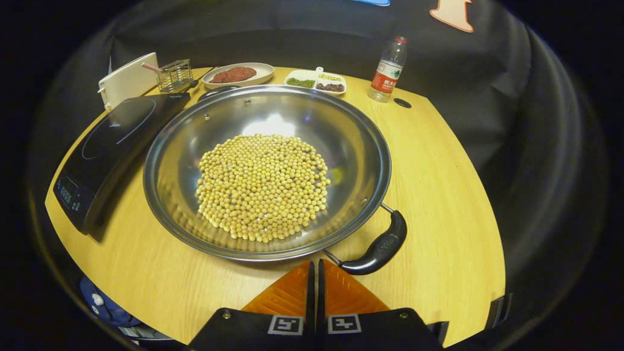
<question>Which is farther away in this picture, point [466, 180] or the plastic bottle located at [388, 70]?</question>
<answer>The plastic bottle located at [388, 70], I'd say.</answer>
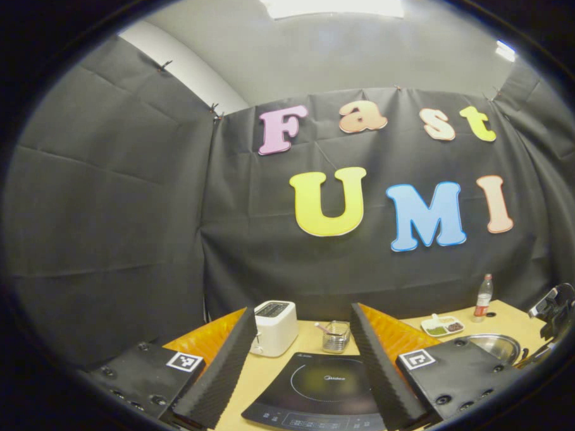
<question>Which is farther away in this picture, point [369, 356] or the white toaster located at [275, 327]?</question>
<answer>The white toaster located at [275, 327], I'd say.</answer>
